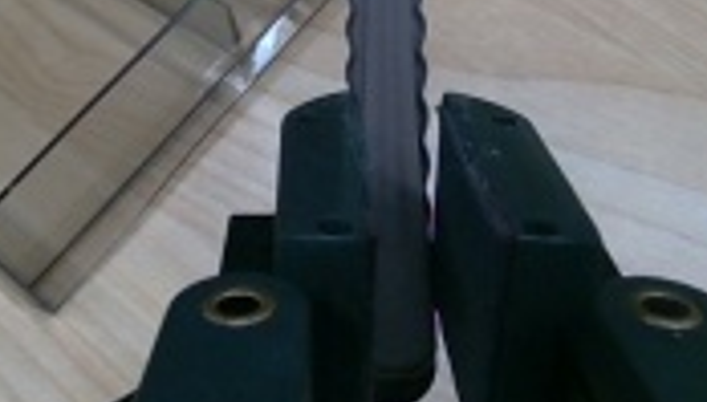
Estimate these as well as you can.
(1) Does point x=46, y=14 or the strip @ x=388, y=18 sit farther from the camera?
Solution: Point x=46, y=14
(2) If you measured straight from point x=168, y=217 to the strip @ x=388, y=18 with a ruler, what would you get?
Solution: 8.0 cm
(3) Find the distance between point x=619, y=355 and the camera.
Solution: 6.8 cm
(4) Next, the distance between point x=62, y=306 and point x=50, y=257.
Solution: 1.0 cm
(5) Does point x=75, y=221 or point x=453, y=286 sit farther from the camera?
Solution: Point x=75, y=221
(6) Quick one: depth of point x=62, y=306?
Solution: 16.6 cm
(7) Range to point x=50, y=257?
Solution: 16.9 cm
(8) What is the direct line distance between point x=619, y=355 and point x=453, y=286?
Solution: 2.5 cm
